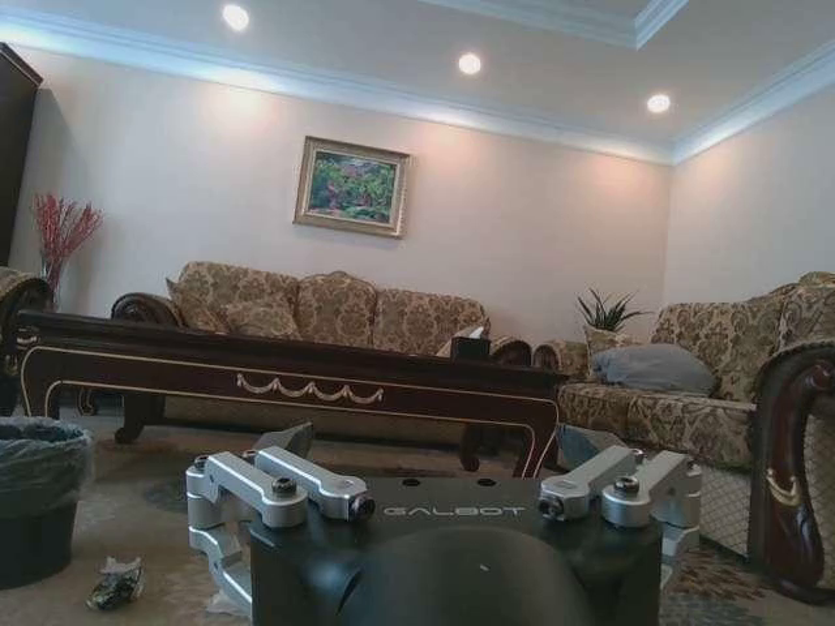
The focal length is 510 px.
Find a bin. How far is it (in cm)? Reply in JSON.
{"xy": [37, 502], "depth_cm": 90.4}
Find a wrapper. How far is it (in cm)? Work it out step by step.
Location: (115, 583)
Opposite edges: (102, 577), (140, 594)
Size in pixels = sqrt((140 - 102)**2 + (594 - 577)**2) = 42 px
Actual size ~ 7.5 cm
Distance = focal length * actual size / size in pixels = 510 * 7.5 / 42 = 91.1 cm
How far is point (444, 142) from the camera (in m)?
3.721
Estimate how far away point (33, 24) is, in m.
3.283
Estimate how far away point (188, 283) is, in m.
3.083
